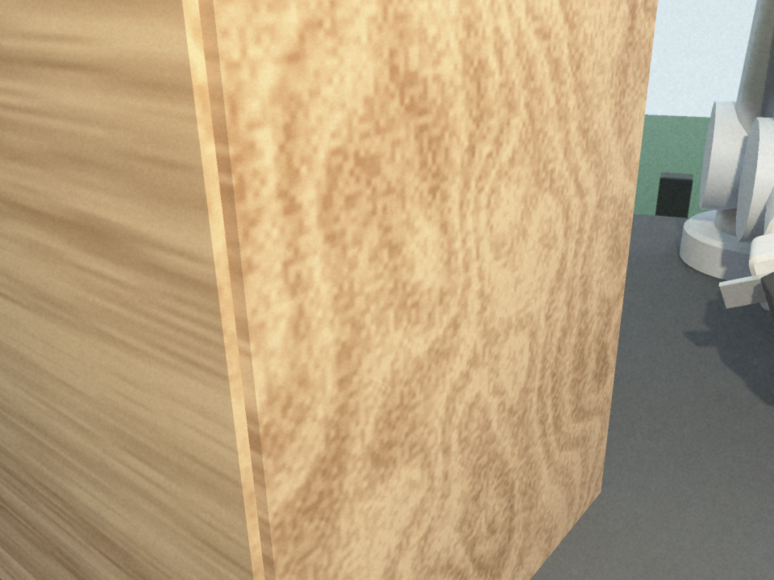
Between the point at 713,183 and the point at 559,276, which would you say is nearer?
the point at 559,276

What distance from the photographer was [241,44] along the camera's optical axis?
13.8 cm

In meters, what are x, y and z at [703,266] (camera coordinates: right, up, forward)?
(0.281, 0.021, 0.650)

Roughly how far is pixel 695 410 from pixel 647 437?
0.158 ft

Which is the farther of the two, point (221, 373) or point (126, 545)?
point (126, 545)

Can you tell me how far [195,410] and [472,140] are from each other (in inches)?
4.15

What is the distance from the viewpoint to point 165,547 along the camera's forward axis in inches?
8.33

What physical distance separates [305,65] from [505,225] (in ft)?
0.340

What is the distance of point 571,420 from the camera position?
0.326m

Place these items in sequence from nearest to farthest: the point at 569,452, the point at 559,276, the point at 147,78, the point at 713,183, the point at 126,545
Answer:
the point at 147,78
the point at 126,545
the point at 559,276
the point at 569,452
the point at 713,183

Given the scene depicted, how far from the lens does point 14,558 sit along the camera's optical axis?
12.38 inches

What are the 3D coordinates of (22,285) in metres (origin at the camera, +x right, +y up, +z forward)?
(-0.107, 0.001, 0.215)

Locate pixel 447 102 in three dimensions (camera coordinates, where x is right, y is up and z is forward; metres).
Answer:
(0.016, 0.050, 0.195)

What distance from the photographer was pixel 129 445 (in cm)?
20.5

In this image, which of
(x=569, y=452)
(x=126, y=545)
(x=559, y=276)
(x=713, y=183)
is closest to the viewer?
(x=126, y=545)

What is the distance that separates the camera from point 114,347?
19.1 centimetres

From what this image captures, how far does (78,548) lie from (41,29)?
181 mm

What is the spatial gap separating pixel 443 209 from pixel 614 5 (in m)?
0.117

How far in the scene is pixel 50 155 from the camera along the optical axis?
17.9 cm

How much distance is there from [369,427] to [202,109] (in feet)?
0.328

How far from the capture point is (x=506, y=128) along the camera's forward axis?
222 millimetres

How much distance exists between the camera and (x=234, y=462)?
17.2 cm
